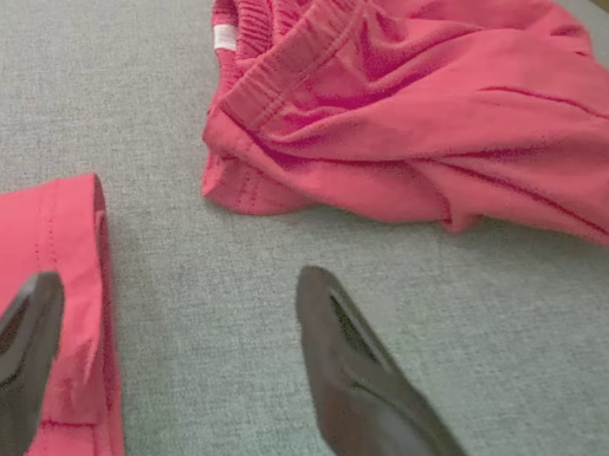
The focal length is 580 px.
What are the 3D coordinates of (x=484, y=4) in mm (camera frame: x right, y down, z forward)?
(75, -97, 275)

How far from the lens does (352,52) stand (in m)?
0.210

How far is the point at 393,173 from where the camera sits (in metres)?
0.210

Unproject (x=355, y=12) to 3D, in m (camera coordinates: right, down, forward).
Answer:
(0.017, -0.075, 0.213)

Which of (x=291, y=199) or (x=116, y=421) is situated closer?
(x=116, y=421)

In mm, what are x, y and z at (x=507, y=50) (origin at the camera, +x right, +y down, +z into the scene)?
(71, -64, 230)

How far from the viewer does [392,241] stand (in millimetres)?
214

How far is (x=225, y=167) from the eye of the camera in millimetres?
207

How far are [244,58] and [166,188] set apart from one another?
6.2 centimetres

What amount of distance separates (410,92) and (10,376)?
0.569 ft

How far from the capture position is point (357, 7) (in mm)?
215

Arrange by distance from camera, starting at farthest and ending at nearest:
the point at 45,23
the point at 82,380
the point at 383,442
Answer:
the point at 45,23, the point at 82,380, the point at 383,442

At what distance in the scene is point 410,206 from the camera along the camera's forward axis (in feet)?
0.695

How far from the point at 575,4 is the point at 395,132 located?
27.5 cm

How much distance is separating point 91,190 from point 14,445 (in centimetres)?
11.6

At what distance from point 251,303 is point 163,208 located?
5.1cm

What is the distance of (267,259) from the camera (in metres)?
0.201

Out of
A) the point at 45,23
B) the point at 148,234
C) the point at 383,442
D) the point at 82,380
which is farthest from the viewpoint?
the point at 45,23

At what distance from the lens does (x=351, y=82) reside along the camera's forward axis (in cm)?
21.2

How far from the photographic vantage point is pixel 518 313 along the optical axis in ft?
0.666

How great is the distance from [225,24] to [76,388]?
7.47 inches

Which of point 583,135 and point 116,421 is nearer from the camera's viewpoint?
point 116,421

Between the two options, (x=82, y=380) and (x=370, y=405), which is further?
(x=82, y=380)
